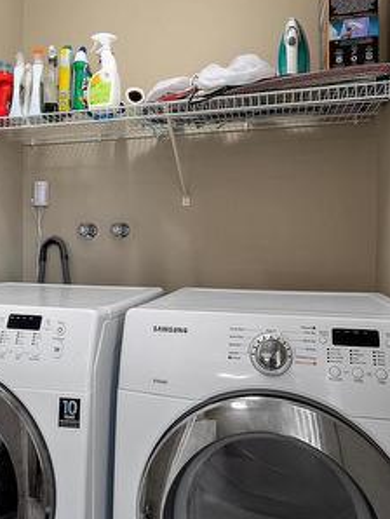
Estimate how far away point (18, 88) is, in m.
1.68
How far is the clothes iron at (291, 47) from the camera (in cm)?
142.7
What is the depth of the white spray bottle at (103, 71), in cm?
155.9
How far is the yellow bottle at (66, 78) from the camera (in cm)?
169.6
